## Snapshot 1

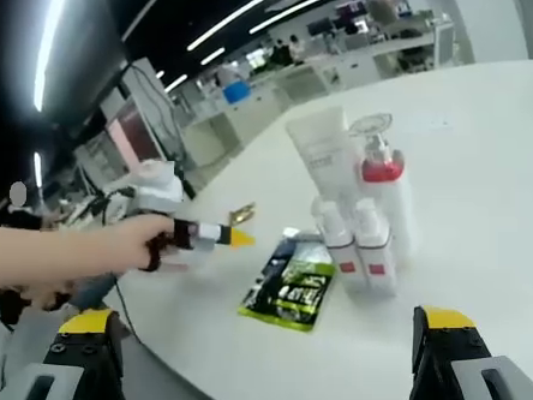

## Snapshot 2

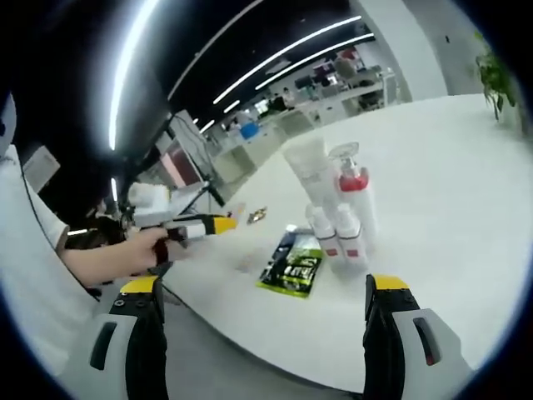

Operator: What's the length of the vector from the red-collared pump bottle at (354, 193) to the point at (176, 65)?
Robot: Best guess: 3.55 meters.
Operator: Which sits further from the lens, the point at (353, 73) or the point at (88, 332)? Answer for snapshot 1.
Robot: My answer is the point at (353, 73).
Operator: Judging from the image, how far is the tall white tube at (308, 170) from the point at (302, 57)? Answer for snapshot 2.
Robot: I get 4.93 meters.
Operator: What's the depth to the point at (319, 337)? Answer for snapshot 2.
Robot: Around 0.17 meters.
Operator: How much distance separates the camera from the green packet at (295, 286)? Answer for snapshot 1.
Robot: Approximately 0.31 meters.
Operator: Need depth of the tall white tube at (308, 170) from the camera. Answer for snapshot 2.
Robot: Approximately 0.23 meters.
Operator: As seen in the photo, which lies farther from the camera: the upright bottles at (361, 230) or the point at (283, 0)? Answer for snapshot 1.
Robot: The point at (283, 0) sits farther back.
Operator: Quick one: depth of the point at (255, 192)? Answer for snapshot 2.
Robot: Maybe 0.73 meters.
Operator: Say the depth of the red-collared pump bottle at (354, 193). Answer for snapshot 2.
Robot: The red-collared pump bottle at (354, 193) sits about 0.20 meters away.
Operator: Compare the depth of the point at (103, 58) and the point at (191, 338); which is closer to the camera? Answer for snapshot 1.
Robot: Looks like the point at (191, 338).
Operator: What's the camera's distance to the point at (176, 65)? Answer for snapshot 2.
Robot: It's roughly 2.18 meters from the lens.
